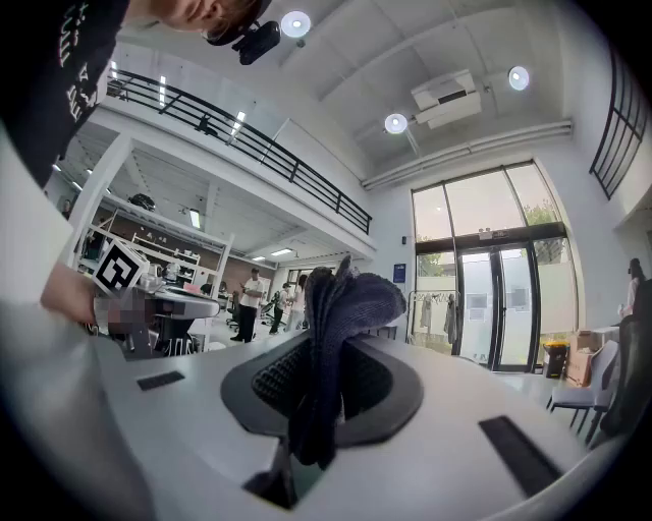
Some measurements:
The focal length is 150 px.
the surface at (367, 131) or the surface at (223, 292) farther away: The surface at (223, 292).
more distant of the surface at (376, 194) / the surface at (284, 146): The surface at (376, 194).
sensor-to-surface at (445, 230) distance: 3.0 meters.
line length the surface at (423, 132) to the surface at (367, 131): 1.6 meters.
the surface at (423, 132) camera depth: 3.2 meters.
